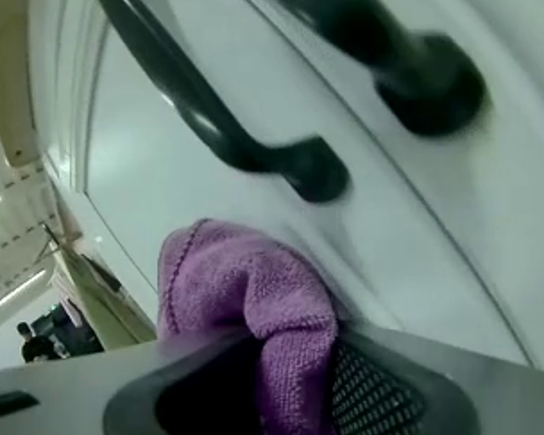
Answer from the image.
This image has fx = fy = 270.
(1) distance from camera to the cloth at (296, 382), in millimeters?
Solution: Somewhere near 85 mm.
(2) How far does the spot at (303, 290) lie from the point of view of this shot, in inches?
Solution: Depth: 3.9 in.
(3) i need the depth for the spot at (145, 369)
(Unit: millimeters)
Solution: Maybe 63 mm.
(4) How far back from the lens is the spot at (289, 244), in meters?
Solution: Estimated at 0.097 m.
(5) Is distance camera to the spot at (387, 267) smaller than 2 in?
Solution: no
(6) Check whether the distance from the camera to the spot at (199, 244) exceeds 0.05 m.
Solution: yes
